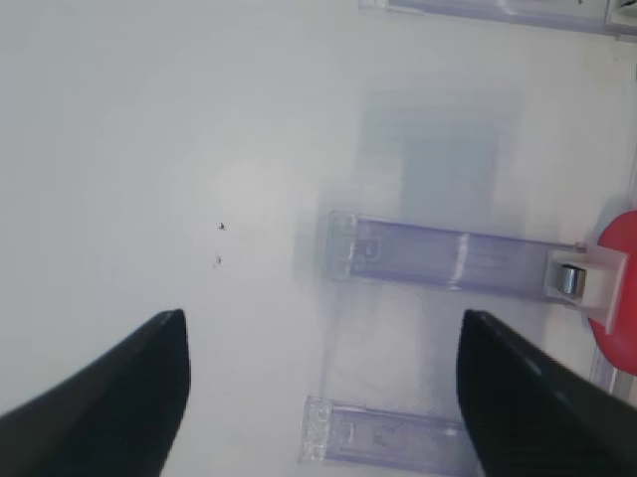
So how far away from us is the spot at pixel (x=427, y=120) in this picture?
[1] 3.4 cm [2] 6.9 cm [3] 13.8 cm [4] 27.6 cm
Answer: 4
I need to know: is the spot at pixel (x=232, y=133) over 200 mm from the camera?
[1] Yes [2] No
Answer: 1
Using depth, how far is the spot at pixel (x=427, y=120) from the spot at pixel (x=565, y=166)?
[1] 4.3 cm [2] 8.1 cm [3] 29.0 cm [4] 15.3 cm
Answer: 2
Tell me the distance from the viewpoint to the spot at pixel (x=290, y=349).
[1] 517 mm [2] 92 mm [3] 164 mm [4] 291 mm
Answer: 4
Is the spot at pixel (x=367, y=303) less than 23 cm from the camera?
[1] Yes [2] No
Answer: 2
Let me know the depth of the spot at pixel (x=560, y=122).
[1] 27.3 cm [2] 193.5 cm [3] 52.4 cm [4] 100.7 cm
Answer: 1
